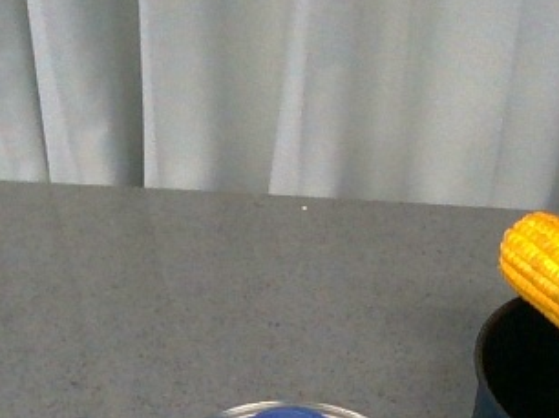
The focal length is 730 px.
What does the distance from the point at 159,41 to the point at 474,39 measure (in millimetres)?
279

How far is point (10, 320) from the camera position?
1.837ft

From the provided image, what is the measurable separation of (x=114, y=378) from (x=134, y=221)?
239 millimetres

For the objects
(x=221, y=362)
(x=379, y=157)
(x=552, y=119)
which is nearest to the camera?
(x=221, y=362)

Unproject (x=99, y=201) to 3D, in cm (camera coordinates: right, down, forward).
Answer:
(-18.0, -0.6, 74.9)

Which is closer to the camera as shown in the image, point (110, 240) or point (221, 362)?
point (221, 362)

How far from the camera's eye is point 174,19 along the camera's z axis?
2.200 feet

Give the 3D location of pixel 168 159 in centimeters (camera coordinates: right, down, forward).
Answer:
(-10.9, -4.8, 74.7)

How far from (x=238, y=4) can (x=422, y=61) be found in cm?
17.5

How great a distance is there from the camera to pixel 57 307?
57.5 cm

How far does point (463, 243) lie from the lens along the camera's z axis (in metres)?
0.660

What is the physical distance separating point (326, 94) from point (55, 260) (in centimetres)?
28.8

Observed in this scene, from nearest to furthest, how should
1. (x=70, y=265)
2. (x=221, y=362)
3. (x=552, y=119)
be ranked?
(x=221, y=362)
(x=70, y=265)
(x=552, y=119)

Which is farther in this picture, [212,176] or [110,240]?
[212,176]

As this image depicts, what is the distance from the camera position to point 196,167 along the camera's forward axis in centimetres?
75.3

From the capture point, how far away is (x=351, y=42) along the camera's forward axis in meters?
0.683

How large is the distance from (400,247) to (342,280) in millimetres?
79

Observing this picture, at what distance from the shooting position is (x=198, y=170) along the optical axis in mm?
754

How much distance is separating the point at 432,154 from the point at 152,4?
291 mm

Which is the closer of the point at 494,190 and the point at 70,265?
the point at 70,265

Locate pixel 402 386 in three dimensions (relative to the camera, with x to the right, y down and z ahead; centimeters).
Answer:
(8.3, 12.0, 48.0)

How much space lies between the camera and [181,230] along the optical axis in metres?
0.690

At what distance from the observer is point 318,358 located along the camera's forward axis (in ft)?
1.670
